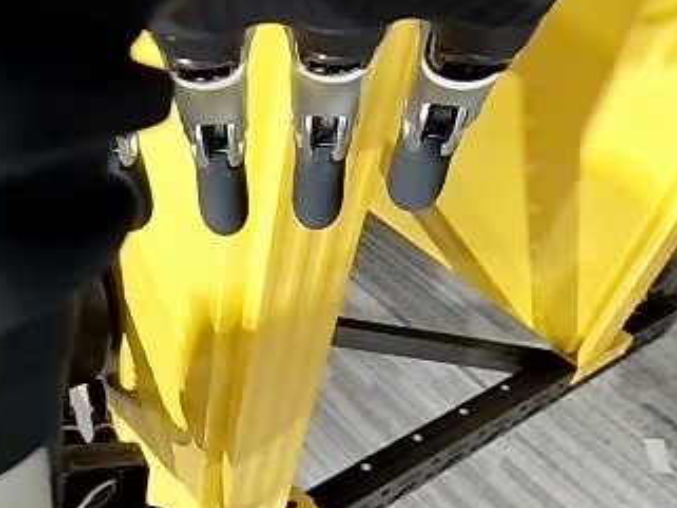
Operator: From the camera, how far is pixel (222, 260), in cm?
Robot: 24.9 centimetres
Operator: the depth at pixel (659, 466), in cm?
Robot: 78.4 centimetres
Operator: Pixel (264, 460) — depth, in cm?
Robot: 33.0 centimetres
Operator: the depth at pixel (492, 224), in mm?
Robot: 649 millimetres
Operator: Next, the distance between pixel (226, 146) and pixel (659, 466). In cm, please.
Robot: 78.7 centimetres
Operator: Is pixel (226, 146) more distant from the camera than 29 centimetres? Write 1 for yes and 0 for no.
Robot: 0
